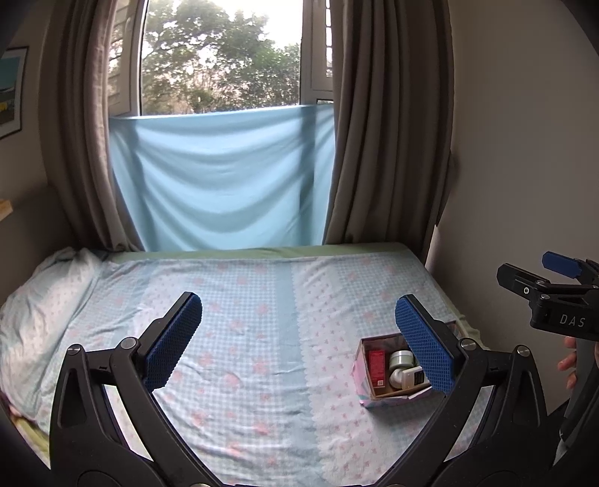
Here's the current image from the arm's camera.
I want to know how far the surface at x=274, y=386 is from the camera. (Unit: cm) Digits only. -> 47.6
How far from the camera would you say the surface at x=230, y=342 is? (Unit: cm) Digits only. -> 58.7
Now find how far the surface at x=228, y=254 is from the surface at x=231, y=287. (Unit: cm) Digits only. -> 19.4
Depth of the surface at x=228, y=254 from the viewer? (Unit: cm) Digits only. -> 94.3
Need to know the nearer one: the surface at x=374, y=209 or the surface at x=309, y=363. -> surface at x=309, y=363
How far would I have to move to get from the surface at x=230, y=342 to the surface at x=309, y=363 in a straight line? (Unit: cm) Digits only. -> 23.1
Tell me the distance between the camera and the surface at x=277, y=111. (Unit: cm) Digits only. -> 95.8
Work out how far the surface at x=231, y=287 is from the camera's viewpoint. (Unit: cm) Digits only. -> 78.8
